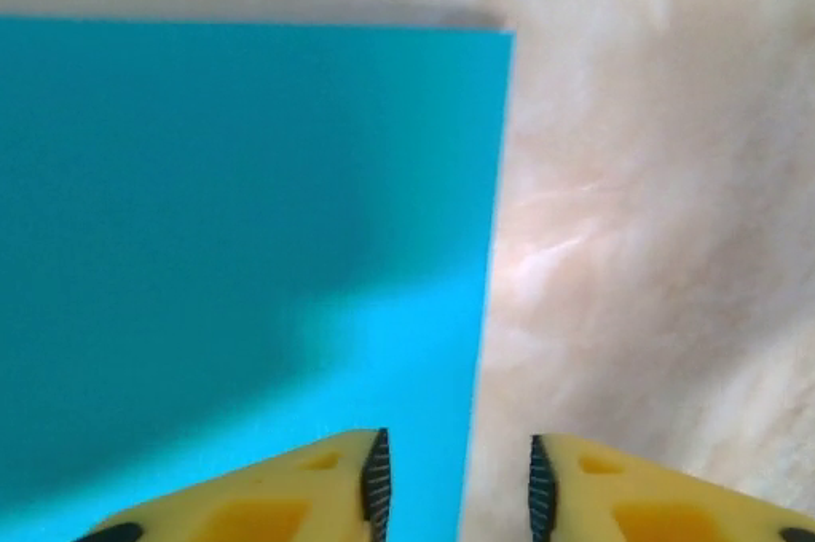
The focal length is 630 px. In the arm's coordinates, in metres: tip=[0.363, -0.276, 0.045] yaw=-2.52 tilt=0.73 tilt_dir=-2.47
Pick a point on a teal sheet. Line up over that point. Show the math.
Teal sheet: at (222, 227)
Where the gripper would land: (353, 372)
Error right in the picture ≈ -0.019 m
Error up in the picture ≈ 0.034 m
Picture right, in the arm's axes = (cos(yaw), sin(yaw)) = (cos(-2.52), sin(-2.52)) = (-0.813, -0.582)
Picture up, in the arm's axes = (-sin(yaw), cos(yaw)) = (0.582, -0.813)
Move = error right × picture right + error up × picture up = -0.019 × (-0.813, -0.582) + 0.034 × (0.582, -0.813) = (0.035, -0.017) m
New position = tip + move = (0.363, -0.276) + (0.035, -0.017) = (0.398, -0.293) m
Distance to move = √(0.035² + (-0.017)²) = 0.039 m
Lined up to begin with (within 0.02 m)? 0.039 ≥ 0.02, so no
